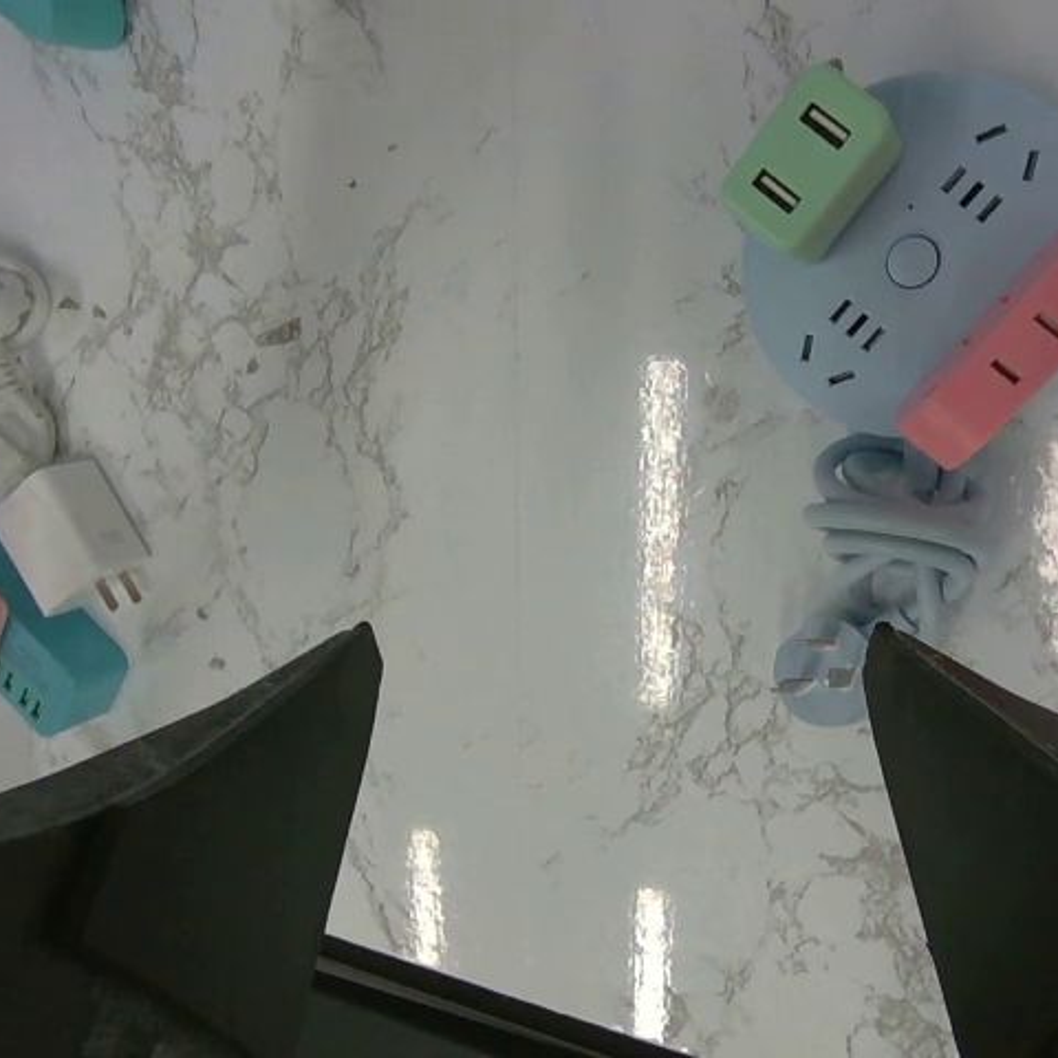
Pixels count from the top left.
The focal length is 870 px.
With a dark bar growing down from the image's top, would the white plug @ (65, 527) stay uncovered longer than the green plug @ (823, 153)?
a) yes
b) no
a)
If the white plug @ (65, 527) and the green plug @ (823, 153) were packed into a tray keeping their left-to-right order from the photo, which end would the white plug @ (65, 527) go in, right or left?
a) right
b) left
b)
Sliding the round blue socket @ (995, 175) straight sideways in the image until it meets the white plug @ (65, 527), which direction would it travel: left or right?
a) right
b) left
b)
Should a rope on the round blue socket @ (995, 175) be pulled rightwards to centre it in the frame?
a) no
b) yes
a)
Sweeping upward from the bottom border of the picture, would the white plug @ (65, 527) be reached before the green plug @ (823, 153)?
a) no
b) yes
b)
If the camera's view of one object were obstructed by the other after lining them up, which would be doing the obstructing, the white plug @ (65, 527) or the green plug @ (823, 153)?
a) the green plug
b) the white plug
a)
